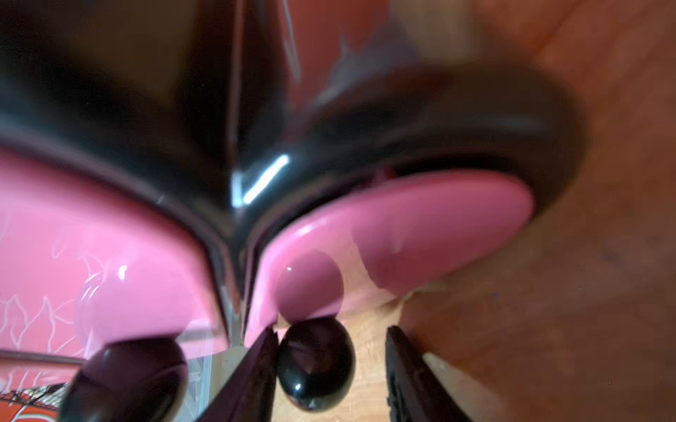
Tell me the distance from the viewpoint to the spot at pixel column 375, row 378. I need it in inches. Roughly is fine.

5 in

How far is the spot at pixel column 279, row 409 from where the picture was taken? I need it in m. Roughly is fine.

0.28 m

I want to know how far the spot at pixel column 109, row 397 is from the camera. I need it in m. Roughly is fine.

0.07 m

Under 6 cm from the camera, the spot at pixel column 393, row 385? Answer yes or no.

no

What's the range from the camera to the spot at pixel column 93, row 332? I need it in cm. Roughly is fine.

7 cm

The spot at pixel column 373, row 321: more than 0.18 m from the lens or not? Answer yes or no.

no

